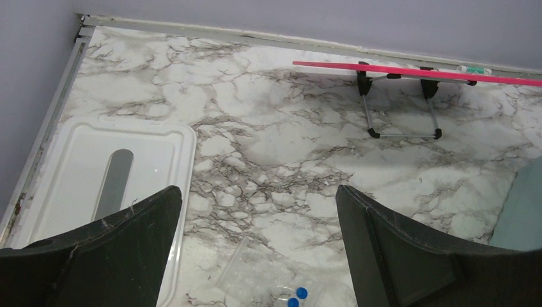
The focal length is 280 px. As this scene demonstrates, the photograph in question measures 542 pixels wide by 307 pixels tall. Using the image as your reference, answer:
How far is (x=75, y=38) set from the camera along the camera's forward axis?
1.820 feet

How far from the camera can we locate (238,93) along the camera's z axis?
21.02 inches

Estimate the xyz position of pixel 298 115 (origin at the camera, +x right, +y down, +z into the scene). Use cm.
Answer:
(4.7, -7.9, 53.2)

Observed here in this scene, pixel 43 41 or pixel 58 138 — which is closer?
pixel 58 138

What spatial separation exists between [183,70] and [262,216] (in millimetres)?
320

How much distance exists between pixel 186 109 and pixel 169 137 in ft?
0.229

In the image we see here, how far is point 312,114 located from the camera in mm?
538

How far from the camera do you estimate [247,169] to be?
47.2 centimetres

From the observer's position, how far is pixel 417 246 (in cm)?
7.0

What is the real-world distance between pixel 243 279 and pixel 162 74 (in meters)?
0.395

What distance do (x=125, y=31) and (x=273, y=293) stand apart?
22.29 inches

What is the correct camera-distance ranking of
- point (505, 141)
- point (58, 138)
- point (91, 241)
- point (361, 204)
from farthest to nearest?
point (505, 141), point (58, 138), point (361, 204), point (91, 241)

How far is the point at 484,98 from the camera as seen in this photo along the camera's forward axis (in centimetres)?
62.5

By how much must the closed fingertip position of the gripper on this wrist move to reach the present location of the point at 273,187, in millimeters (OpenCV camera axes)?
(6, 32, 317)

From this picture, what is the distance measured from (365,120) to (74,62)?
577 millimetres

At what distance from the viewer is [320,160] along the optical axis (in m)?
0.500

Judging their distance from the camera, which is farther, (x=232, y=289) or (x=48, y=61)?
(x=48, y=61)

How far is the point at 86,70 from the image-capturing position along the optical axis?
506 millimetres

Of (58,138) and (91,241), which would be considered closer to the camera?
(91,241)

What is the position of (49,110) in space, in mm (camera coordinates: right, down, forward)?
(-398, -82, 485)

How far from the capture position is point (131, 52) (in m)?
0.536

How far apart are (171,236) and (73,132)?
1.375 feet

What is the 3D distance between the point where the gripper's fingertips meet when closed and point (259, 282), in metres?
0.303

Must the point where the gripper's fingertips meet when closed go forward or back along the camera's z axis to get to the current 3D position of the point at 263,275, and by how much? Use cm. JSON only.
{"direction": "forward", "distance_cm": 25.9}

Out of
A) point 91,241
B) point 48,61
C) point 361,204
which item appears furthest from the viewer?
point 48,61

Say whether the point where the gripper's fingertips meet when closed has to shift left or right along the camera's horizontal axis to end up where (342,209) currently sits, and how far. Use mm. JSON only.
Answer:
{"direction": "right", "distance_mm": 42}

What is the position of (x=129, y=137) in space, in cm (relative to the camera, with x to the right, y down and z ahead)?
(-23.6, -3.2, 45.1)
